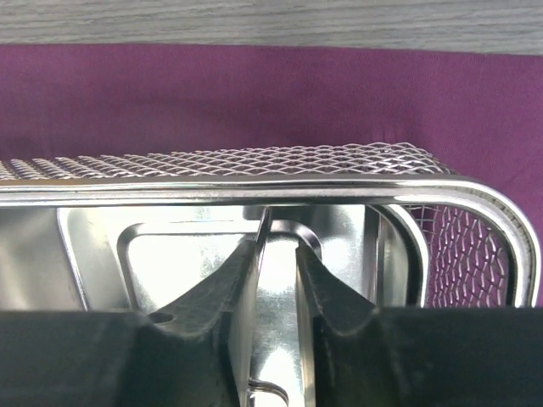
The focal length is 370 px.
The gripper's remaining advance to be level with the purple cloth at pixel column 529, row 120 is three centimetres.
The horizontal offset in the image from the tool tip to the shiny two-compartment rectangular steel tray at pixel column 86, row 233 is nine centimetres to the left.
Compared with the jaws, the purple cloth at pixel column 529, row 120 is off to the right.
